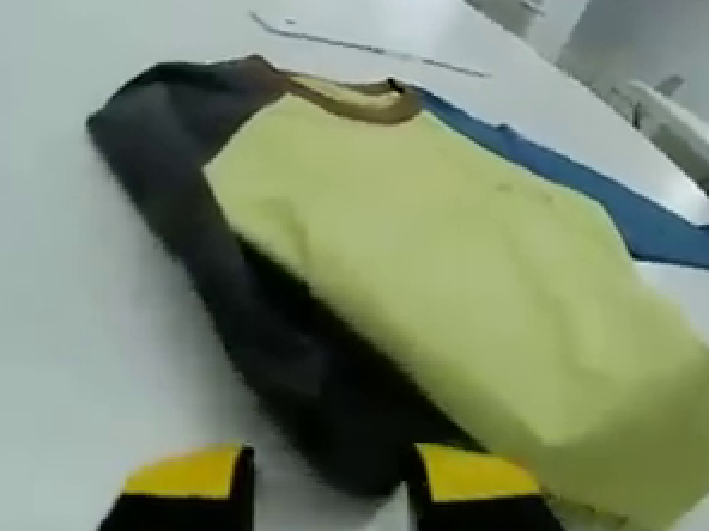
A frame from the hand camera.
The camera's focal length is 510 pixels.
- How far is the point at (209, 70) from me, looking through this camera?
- 10.8 inches
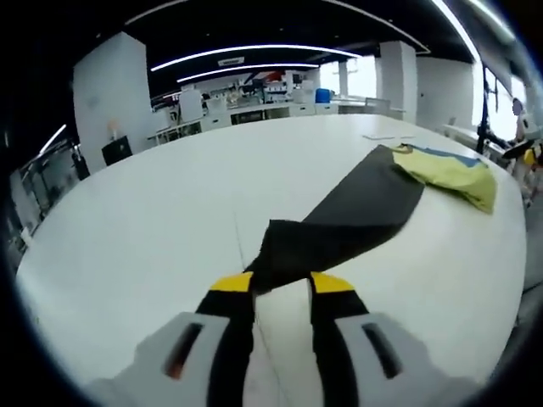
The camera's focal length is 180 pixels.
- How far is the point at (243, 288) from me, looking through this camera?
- 3.6 inches
